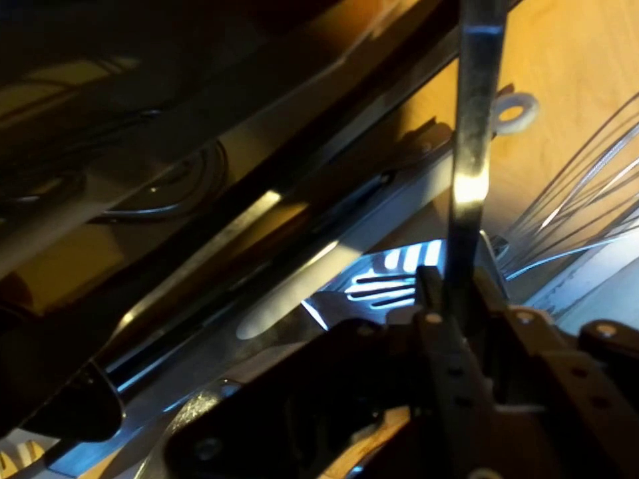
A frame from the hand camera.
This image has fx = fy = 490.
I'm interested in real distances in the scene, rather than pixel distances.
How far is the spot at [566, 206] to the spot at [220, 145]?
Straight-line distance, the spot at [566, 206] to the spot at [220, 145]: 20.0 centimetres.

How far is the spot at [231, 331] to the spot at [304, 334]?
Straight-line distance, the spot at [231, 331] to the spot at [304, 334]: 6.1 centimetres.

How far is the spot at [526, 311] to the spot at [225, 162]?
Straight-line distance, the spot at [526, 311] to the spot at [225, 162]: 11.7 centimetres.

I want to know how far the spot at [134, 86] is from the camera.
Along the camera's viewing axis, the spot at [134, 86] is 17.1 centimetres out.

